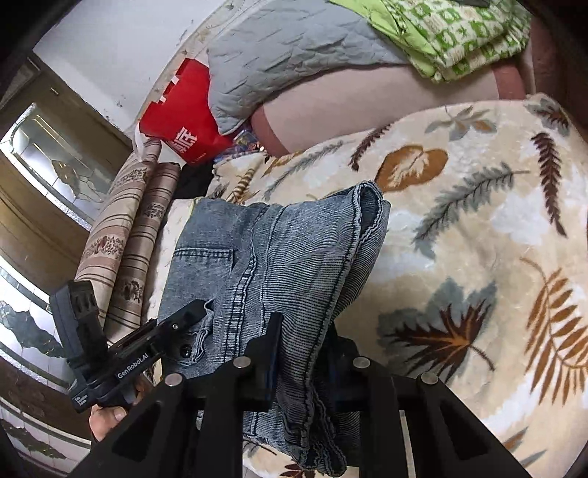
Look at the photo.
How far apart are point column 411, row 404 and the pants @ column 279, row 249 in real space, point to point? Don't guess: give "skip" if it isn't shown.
12.3 centimetres
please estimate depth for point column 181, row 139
59.6 centimetres
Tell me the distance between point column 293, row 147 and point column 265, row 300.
57.4 centimetres
